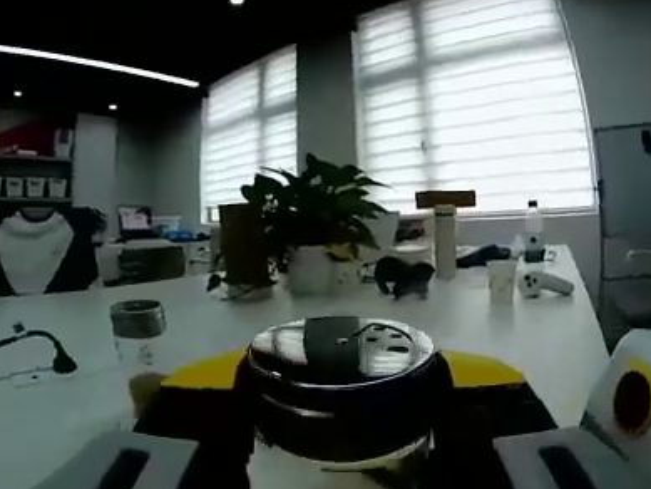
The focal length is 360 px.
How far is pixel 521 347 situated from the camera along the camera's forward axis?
435 mm

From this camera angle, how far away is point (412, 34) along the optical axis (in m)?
2.29

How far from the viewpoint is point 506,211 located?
2.02 metres

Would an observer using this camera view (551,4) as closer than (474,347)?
No

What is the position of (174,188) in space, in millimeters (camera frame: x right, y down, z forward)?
(-2098, -727, 4533)

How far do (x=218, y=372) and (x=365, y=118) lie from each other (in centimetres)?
275.7

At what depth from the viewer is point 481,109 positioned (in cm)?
205.7

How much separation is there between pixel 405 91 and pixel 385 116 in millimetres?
250

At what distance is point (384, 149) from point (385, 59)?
2.420 ft

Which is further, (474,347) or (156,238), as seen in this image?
(156,238)

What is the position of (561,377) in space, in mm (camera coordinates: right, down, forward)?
(268, 166, 323)

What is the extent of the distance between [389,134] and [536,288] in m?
2.07

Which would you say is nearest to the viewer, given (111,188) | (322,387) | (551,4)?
(322,387)

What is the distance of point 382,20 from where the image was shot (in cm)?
242.5

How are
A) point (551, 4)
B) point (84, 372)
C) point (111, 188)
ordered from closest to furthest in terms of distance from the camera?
point (84, 372), point (551, 4), point (111, 188)

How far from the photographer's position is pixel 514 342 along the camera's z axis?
0.46 meters

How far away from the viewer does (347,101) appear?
2.67 m

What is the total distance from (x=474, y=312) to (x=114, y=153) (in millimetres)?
5235

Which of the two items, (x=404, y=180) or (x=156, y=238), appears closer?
(x=404, y=180)

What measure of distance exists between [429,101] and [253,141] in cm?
192.2

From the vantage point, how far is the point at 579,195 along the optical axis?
172.3 cm

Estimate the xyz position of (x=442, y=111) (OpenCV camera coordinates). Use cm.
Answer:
(81.8, -91.7, 223.5)

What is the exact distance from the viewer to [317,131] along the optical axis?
9.473 feet
